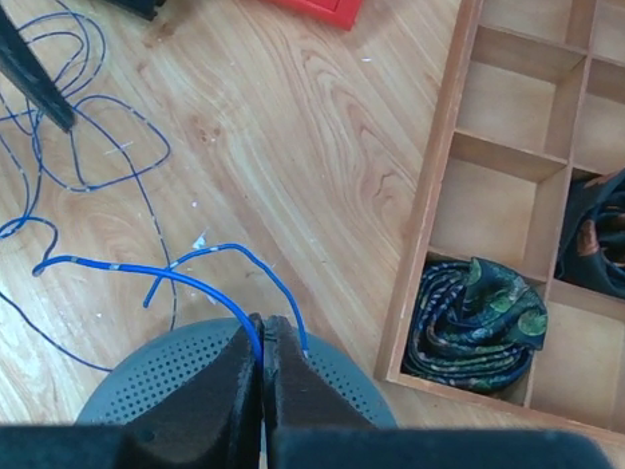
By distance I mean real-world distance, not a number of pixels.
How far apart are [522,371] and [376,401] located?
0.324 ft

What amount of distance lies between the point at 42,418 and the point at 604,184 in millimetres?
394

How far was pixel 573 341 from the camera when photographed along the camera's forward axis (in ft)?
1.365

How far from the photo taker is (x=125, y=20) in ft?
1.465

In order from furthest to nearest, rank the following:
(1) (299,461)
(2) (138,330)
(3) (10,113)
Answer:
(3) (10,113)
(2) (138,330)
(1) (299,461)

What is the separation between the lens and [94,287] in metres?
0.399

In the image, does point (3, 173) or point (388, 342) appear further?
point (3, 173)

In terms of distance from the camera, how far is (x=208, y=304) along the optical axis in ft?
1.324

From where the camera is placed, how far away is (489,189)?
0.436 m

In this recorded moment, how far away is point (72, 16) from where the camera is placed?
0.444 m

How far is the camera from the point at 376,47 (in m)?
0.459

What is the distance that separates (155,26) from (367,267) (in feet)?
0.812

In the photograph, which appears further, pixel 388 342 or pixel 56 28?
pixel 56 28

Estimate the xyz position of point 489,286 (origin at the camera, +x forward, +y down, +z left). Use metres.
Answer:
(0.358, 0.032, -0.109)

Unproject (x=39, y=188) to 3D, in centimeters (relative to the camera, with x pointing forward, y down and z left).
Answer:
(41.2, -3.3, 19.9)

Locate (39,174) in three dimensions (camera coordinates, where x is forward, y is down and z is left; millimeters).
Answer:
(414, -43, 200)

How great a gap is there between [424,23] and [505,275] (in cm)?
22.6

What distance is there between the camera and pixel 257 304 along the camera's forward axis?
1.333ft

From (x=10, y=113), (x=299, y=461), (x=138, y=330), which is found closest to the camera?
(x=299, y=461)

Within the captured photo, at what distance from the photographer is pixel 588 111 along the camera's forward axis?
0.456 m

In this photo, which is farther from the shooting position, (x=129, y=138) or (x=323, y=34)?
(x=323, y=34)

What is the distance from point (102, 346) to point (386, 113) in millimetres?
270
